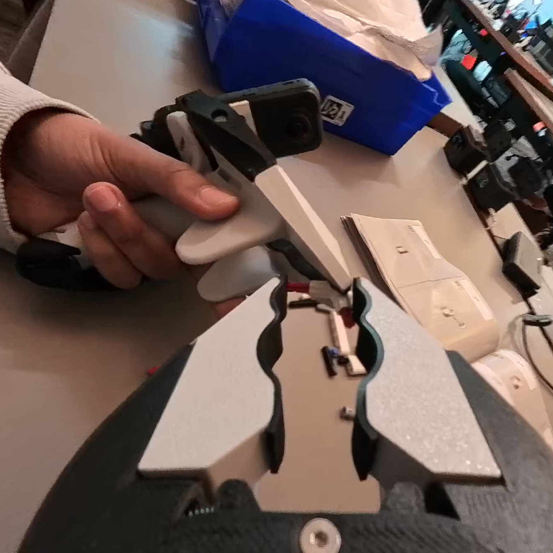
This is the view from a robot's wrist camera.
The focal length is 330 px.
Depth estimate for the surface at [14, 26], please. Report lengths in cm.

138.1

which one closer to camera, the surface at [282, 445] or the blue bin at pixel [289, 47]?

surface at [282, 445]

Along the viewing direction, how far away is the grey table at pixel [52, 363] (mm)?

183

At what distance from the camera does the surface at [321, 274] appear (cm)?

15.2

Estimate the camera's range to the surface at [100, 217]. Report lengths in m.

0.166

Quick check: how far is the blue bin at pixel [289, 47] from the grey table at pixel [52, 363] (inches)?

13.6

